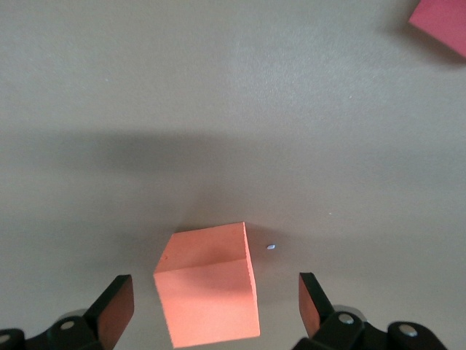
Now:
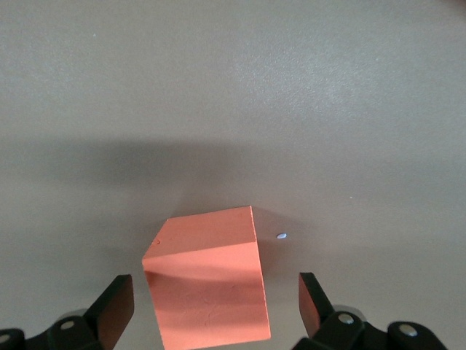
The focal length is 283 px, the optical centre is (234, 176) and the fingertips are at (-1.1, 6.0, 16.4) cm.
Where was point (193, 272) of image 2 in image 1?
[196, 283]
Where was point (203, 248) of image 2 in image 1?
[203, 264]
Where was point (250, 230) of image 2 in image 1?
[243, 246]
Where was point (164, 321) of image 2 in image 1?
[172, 322]
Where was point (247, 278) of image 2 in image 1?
[240, 288]
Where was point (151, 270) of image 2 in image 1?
[161, 282]
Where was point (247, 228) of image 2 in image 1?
[240, 245]
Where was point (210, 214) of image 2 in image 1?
[208, 230]
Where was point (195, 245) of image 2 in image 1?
[196, 261]
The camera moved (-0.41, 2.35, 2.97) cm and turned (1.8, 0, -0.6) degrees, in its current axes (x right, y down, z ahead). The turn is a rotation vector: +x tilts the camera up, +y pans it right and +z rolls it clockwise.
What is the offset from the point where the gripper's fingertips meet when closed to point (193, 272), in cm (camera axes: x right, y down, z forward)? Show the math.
Same point in image 1: (196, 283)
Lens distortion: small
Without the rotation = (196, 283) rotated by (-1.8, 0, 0.6) degrees = (194, 293)
Disparity in y = 293 - 272 = 21 px
Pixels from centre = 293 - 176 = 117 px
Depth = (focal length * move down - pixels from centre * move ahead) / disparity = (283 * 2.35 - 117 * 2.97) / 21 = (665.05 - 347.49) / 21 = 317.56 / 21 = 15.1 cm
Right of the camera = (x - centre x) * depth / focal length = (193 - 234) * 15.1 / 283 = -2.2 cm
Down from the camera = (y - centre y) * depth / focal length = (272 - 176) * 15.1 / 283 = 5.1 cm
From the fingertips = (right, down, depth) - fingertips = (-2.2, 5.1, 15.1) - (-1.1, 6.0, 16.4) = (-1.1, -0.9, -1.3) cm
Between the fingers? yes
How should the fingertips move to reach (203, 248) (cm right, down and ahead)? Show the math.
Same point in image 1: (203, 264)
Lens distortion: small
Without the rotation = (203, 264) rotated by (-1.8, 0, 0.6) degrees = (202, 274)
Disparity in y = 274 - 248 = 26 px
Pixels from centre = 274 - 176 = 98 px
Depth = (focal length * move down - pixels from centre * move ahead) / disparity = (283 * 2.35 - 98 * 2.97) / 26 = (665.05 - 291.06) / 26 = 373.99 / 26 = 14.4 cm
Right of the camera = (x - centre x) * depth / focal length = (203 - 234) * 14.4 / 283 = -1.6 cm
Down from the camera = (y - centre y) * depth / focal length = (248 - 176) * 14.4 / 283 = 3.7 cm
From the fingertips = (right, down, depth) - fingertips = (-1.6, 3.7, 14.4) - (-1.1, 6.0, 16.4) = (-0.5, -2.3, -2.0) cm
Between the fingers? no
